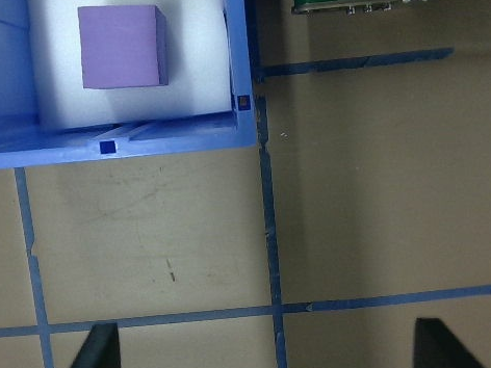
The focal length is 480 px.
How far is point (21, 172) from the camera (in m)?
0.47
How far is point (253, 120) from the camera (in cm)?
32.4
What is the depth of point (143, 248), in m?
0.48
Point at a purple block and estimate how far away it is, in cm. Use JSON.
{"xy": [122, 36], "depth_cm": 36.1}
